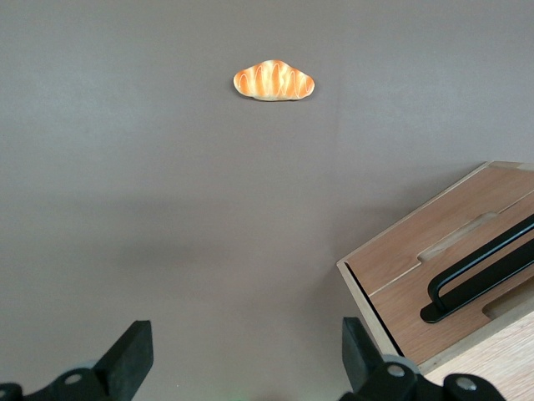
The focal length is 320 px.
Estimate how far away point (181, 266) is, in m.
0.622
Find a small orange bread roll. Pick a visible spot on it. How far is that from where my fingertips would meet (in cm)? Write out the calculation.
Where the fingertips would meet: pixel (245, 309), depth ~ 16.3 cm
Small orange bread roll: pixel (274, 81), depth ~ 54.3 cm
Forward = object depth - fingertip depth = 54.3 - 16.3 = 38.0 cm
Right of the fingertips ~ 2.0 cm
Down from the fingertips ~ -26.0 cm
Total distance = sqrt(forward**2 + right**2 + down**2) = sqrt(38.0**2 + 2.0**2 + (-26.0)**2) = 46.1 cm
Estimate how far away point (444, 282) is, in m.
0.351
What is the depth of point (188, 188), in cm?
59.6
